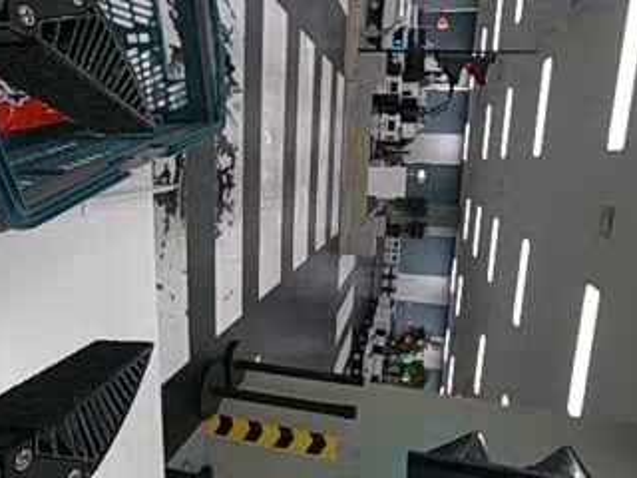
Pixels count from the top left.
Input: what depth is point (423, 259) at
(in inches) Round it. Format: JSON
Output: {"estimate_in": 594}
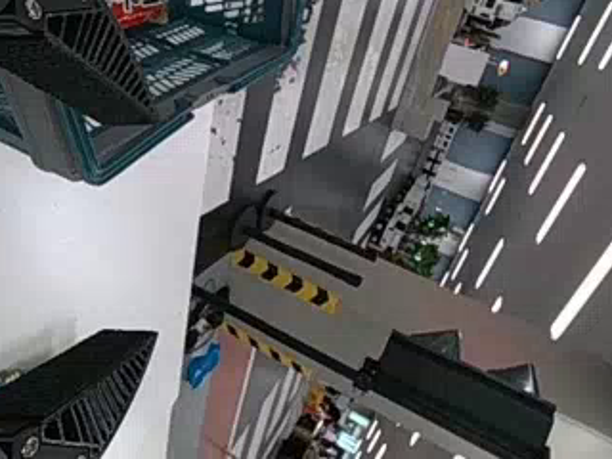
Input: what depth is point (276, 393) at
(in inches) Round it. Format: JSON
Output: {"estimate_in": 269}
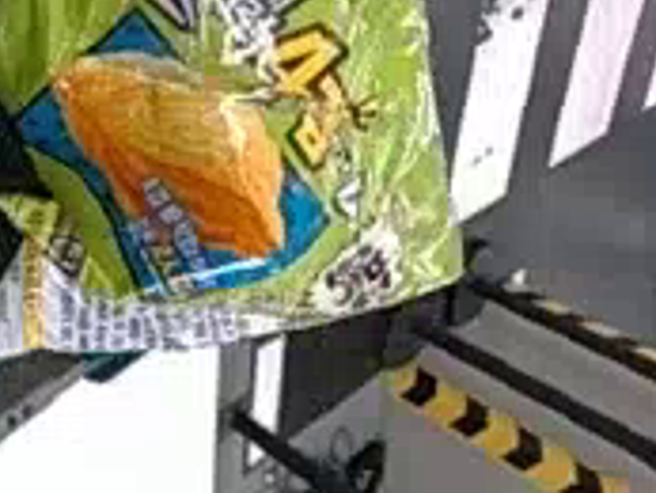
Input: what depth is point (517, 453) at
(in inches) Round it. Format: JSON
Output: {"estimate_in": 101}
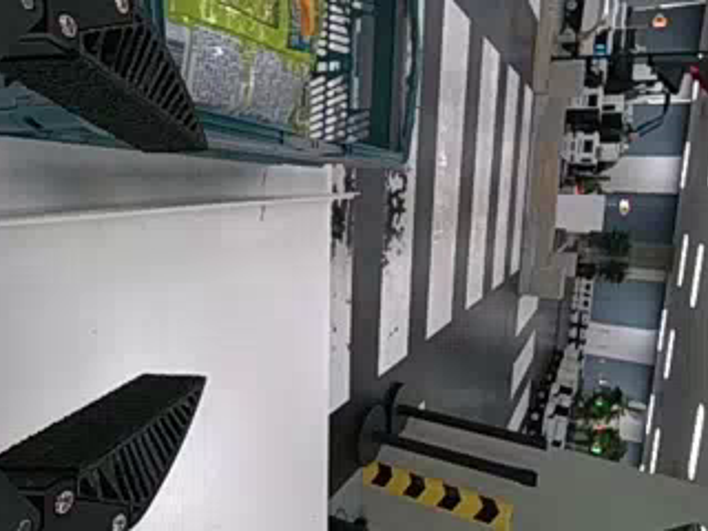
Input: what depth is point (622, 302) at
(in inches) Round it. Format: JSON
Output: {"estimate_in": 548}
